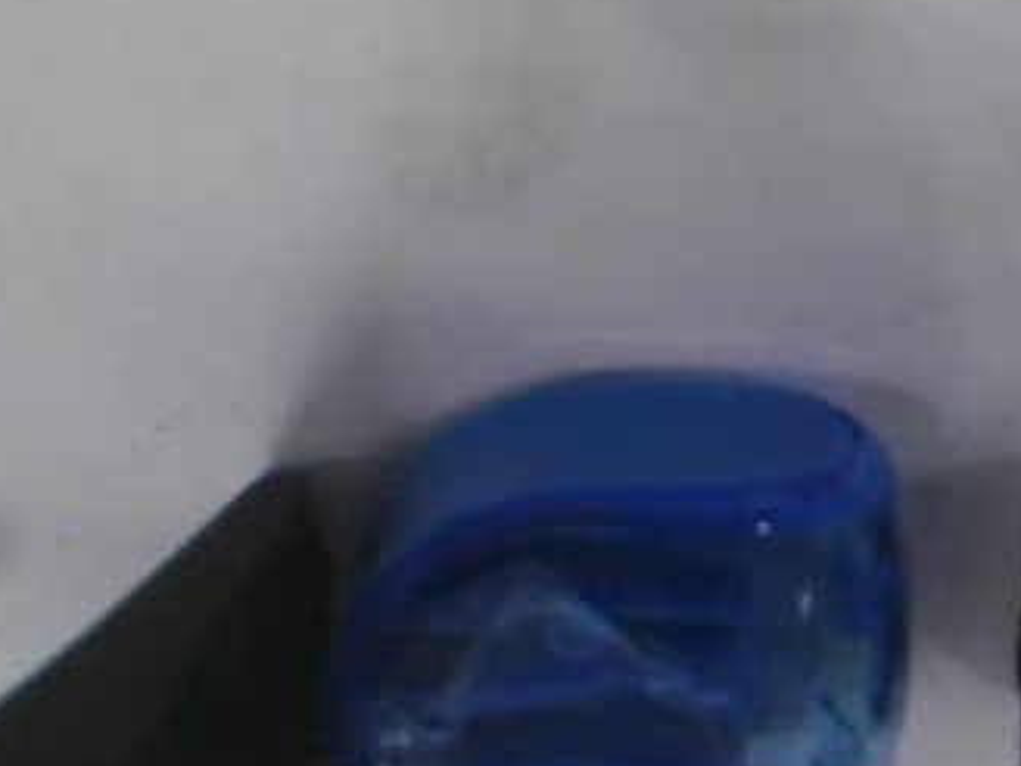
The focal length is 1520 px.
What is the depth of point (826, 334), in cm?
11.3
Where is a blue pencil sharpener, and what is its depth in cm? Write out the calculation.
Pixel: (621, 674)
Edges: (345, 625), (903, 668)
Apparent size = √((903 - 345)² + (668 - 625)²) = 560 px
Actual size ≈ 3.9 cm
Depth = focal length · actual size / apparent size = 1520 · 3.9 / 560 = 10.6 cm
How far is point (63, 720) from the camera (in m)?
0.082
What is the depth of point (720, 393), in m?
0.111
